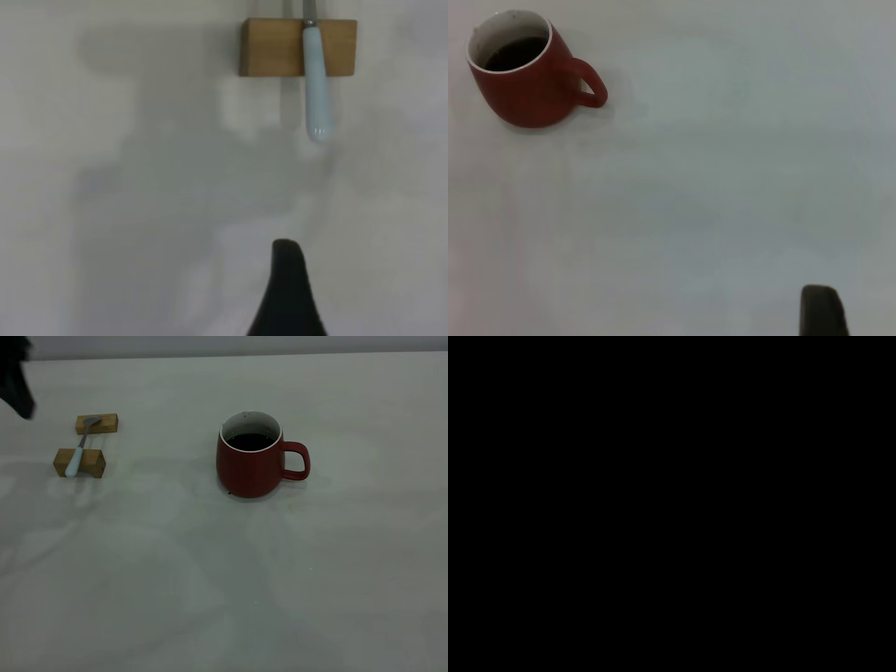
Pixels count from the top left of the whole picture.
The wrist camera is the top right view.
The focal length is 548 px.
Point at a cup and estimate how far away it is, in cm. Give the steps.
Position in the image: (529, 86)
Edges: (492, 109), (565, 41)
Size in pixels = sqrt((565 - 492)^2 + (109 - 41)^2) = 100 px
True size: about 9.7 cm
Depth = focal length * true size / size in pixels = 548 * 9.7 / 100 = 53.2 cm
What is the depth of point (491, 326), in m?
0.47
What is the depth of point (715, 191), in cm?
53.0
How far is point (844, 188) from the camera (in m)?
0.53
